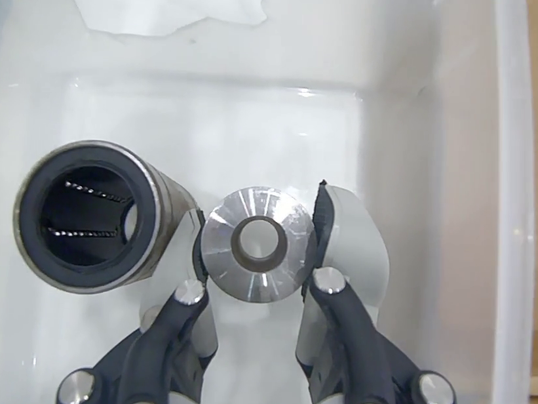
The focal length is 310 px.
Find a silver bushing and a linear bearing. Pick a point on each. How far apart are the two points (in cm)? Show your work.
Silver bushing: pixel (227, 246), depth ≈ 11.2 cm
Linear bearing: pixel (88, 263), depth ≈ 11.1 cm
Gap across the image ≈ 5.0 cm
Depth gap = 11.2 − 11.1 = 0.1 cm
Total distance = √(gap across the image² + depth gap²) = √(5.0² + 0.1²) = 5.0 cm
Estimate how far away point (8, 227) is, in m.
0.169
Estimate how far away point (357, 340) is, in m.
0.074
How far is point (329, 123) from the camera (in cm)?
17.8
